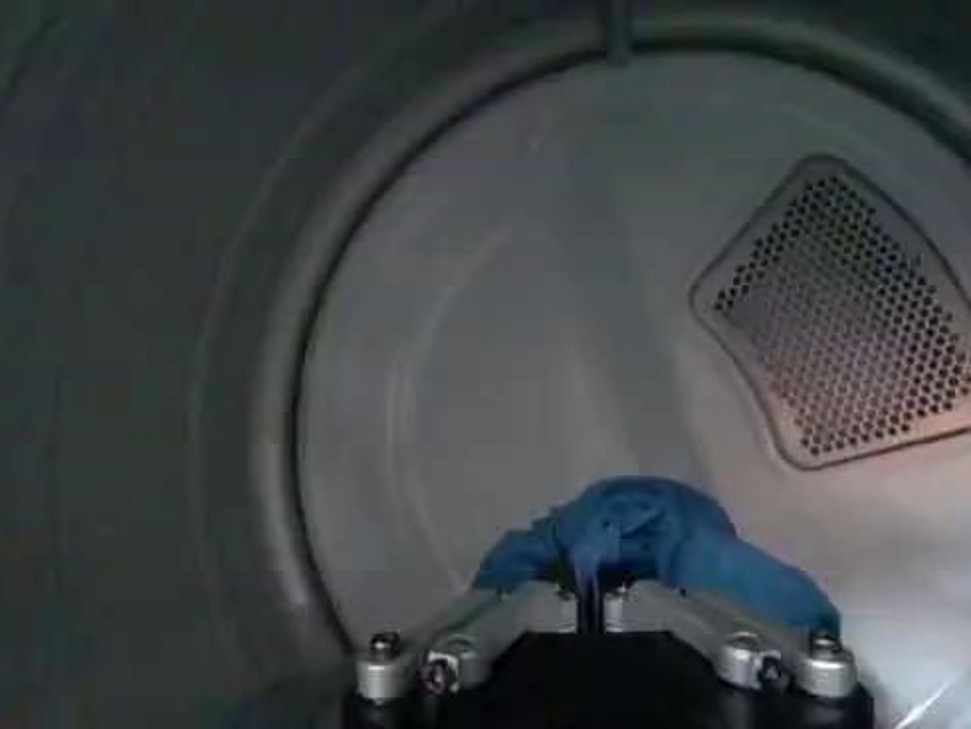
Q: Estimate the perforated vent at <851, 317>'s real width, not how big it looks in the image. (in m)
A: roughly 0.167 metres
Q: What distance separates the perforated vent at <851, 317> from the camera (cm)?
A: roughly 49.5 centimetres
